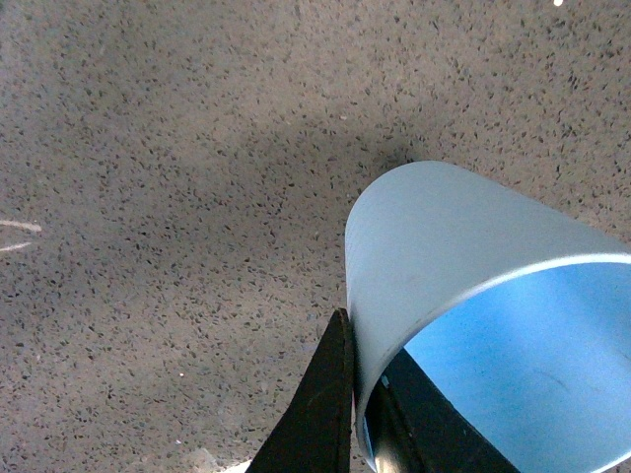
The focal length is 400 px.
- Which is at a greater distance from the camera, the point at (354, 361) or the point at (201, 183)?
= point at (201, 183)
- I want the one farther from the camera, the point at (396, 358) or the point at (43, 164).
= point at (43, 164)
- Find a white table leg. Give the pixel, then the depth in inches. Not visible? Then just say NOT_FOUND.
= NOT_FOUND
- How far is the point at (215, 324) beyond the cup at (444, 246) as seen from the camera? Measure in inches. Just the number. Not visible? Then just say NOT_FOUND.
= 4.5
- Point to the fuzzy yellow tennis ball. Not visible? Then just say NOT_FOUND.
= NOT_FOUND
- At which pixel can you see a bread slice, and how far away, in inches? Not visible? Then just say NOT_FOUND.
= NOT_FOUND
